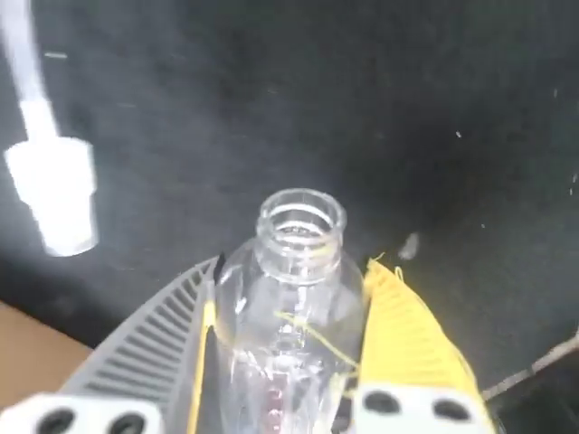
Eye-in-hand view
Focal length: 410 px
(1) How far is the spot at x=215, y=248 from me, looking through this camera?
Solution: The depth is 184 mm.
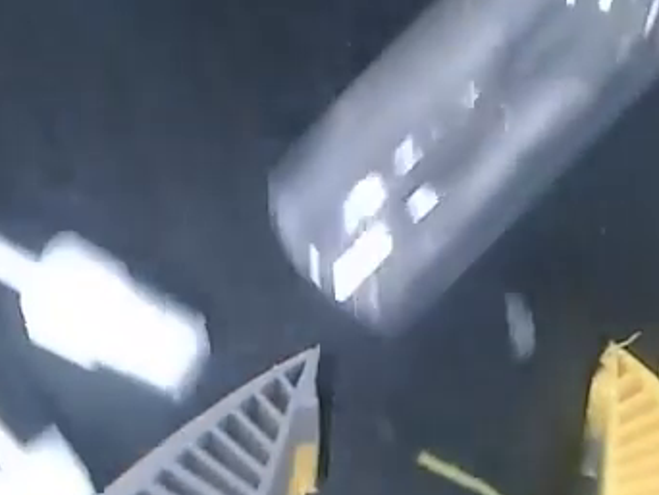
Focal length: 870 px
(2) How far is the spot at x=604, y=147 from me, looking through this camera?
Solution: The depth is 206 mm.
